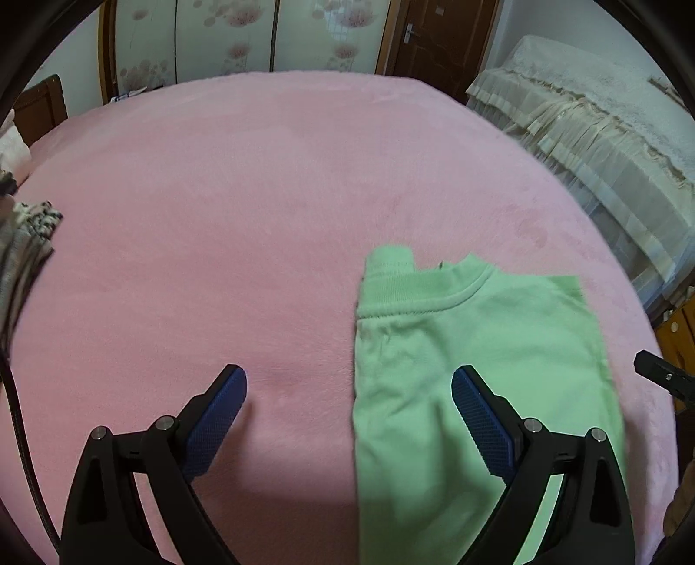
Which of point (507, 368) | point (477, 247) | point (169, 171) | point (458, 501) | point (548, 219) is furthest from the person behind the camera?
point (548, 219)

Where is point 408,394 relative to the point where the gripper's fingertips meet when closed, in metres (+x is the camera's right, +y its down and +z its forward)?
(0.033, 0.019, 0.003)

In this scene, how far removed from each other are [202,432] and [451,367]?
0.432 feet

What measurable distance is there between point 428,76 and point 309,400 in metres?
2.749

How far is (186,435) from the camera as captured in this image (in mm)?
61

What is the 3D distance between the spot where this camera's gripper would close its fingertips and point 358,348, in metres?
0.017

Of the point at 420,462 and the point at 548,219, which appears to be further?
the point at 548,219

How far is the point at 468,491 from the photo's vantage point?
10.0 centimetres

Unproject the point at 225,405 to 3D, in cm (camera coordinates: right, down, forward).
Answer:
(-4.6, 4.3, 8.9)

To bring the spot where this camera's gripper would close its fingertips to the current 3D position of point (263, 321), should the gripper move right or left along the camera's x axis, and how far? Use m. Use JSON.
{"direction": "left", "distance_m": 0.048}

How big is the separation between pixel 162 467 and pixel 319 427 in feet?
0.276

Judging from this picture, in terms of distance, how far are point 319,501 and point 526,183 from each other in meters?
0.480

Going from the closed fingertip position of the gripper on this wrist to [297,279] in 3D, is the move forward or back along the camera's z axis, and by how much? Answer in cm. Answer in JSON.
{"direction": "forward", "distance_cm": 4.1}

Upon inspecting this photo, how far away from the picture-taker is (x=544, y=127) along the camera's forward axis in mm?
737

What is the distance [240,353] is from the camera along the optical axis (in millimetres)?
136

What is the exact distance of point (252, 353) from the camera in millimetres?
137

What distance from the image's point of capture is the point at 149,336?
13.1 cm

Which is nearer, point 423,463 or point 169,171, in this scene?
point 423,463

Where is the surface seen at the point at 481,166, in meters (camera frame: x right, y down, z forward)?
(0.206, -0.196, 0.337)

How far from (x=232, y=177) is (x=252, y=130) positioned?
154mm

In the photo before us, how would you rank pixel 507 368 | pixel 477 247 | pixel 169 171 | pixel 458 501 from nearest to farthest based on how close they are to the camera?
pixel 458 501
pixel 507 368
pixel 477 247
pixel 169 171

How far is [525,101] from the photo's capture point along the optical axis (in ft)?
2.657

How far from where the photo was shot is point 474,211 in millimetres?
251

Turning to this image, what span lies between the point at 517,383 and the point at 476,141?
18.91 inches

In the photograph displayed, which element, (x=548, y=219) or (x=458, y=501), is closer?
(x=458, y=501)

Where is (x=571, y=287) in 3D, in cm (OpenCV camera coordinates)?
(21.2, -0.7, 18.5)

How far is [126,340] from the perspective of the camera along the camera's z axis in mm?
125
